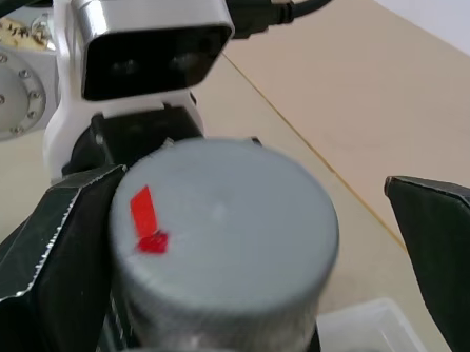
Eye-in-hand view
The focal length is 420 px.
How far away does the lid sit from the point where this was shot?
Answer: 8.0 centimetres
will need to grip the lid, how wide is it
Answer: 4.5 centimetres
